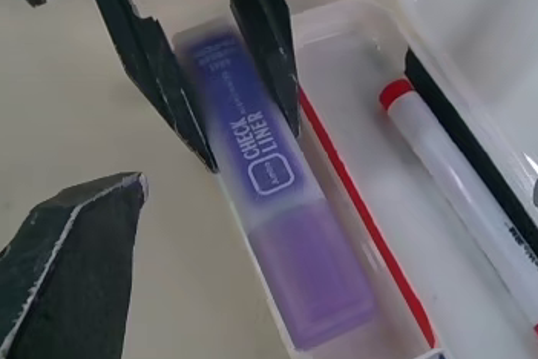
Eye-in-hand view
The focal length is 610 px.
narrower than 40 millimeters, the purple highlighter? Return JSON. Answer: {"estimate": true}
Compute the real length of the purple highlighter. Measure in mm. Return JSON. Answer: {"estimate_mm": 106}
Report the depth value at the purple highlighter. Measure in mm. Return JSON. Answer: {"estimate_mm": 174}
